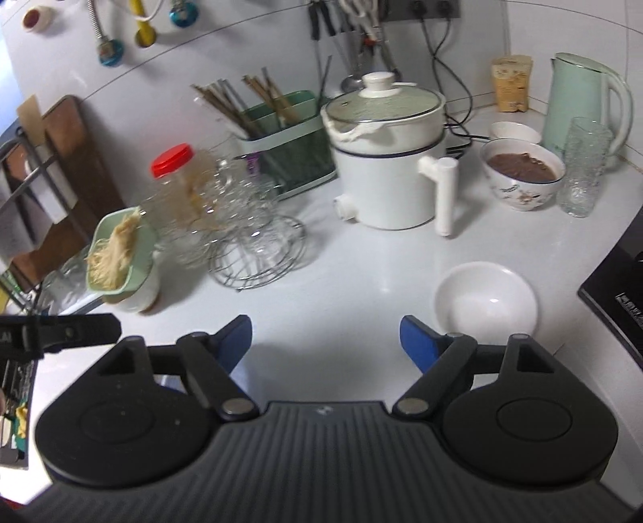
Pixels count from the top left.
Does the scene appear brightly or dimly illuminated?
The scene appears brightly illuminated.

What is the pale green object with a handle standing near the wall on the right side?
A pitcher or kettle

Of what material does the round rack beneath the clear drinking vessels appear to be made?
The round rack appears to be made of metal wire.

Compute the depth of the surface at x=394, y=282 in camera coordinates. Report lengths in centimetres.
37.5 cm

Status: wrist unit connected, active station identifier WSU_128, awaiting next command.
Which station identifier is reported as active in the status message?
WSU_128

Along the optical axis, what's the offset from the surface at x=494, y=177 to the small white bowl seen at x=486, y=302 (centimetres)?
-7.8 cm

